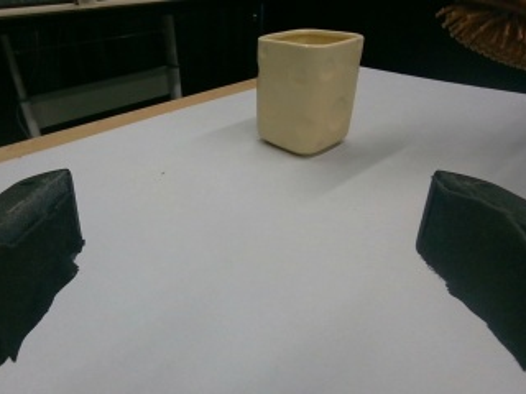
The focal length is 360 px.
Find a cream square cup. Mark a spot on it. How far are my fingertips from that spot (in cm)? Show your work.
Where the fingertips would meet: at (255, 203), depth ≈ 11.2 cm
Cream square cup: at (309, 58), depth ≈ 31.5 cm
Forward = object depth − fingertip depth = 31.5 − 11.2 = 20.3 cm
Right of the fingertips ≈ 6.6 cm
Down from the fingertips ≈ -12.5 cm
Distance = √(forward² + right² + down²) = √(20.3² + 6.6² + (-12.5)²) = 24.7 cm
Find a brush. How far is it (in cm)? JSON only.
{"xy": [516, 30], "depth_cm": 26.8}
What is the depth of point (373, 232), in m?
0.27
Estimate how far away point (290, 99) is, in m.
0.35
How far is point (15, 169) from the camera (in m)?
0.38
